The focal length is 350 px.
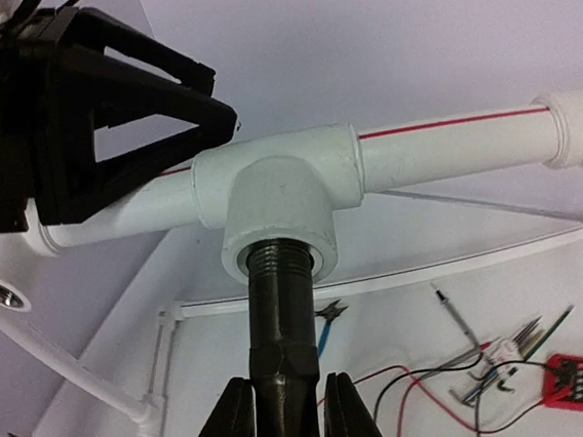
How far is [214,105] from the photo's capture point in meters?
0.129

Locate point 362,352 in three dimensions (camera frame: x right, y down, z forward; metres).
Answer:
(0.098, 0.185, 0.457)

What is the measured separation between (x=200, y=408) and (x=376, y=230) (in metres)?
0.409

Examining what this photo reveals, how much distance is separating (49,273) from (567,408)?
790 mm

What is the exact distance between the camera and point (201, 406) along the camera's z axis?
445mm

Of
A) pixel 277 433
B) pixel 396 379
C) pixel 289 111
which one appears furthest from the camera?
pixel 289 111

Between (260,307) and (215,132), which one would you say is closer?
(260,307)

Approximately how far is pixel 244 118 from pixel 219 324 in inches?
16.15

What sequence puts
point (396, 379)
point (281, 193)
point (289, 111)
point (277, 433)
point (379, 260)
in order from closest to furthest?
point (277, 433)
point (281, 193)
point (396, 379)
point (379, 260)
point (289, 111)

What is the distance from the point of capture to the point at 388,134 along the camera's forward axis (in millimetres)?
124

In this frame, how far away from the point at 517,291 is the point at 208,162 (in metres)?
0.513

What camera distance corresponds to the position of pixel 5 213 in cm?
9.8

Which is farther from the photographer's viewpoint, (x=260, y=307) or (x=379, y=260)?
(x=379, y=260)

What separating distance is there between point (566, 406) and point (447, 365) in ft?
0.586

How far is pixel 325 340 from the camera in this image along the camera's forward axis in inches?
19.04

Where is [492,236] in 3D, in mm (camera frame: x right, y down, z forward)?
(341, 32, 535)

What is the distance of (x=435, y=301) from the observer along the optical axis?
48.3 centimetres

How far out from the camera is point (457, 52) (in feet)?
1.443

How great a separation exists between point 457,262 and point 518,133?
1.472 feet

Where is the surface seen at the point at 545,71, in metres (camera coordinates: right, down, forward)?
(0.372, -0.214, 0.392)

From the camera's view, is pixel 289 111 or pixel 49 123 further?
pixel 289 111

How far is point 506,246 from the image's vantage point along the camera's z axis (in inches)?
19.75

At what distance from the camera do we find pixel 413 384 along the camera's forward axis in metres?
0.407
